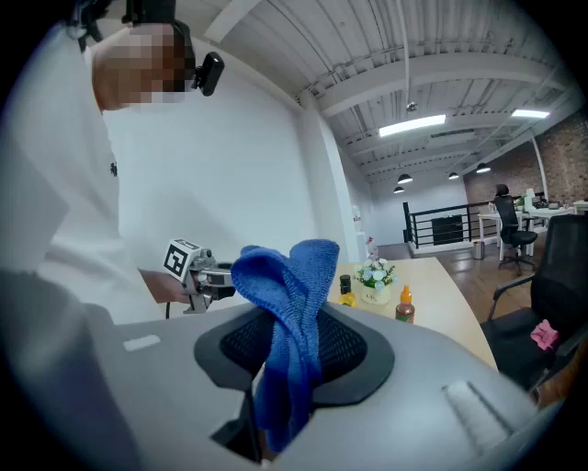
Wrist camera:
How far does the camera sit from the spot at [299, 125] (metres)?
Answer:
1.485
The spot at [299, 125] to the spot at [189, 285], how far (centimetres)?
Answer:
193.7
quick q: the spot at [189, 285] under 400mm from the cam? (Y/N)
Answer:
Y
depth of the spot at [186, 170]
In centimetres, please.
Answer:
54.7
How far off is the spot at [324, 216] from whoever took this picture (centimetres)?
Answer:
148.8
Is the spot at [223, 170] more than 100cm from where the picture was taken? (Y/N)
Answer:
N
